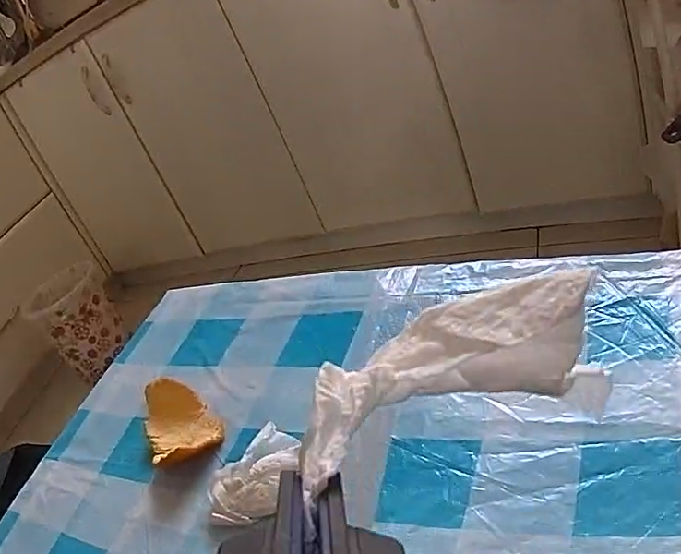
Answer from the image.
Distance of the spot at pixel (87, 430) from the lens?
43.3 centimeters
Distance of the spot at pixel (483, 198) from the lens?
115.8 centimeters
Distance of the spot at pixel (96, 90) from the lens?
125.3 centimeters
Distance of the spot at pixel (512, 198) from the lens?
113.2 centimeters
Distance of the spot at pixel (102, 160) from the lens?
138.6 centimeters
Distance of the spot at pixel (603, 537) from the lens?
22.3 centimeters
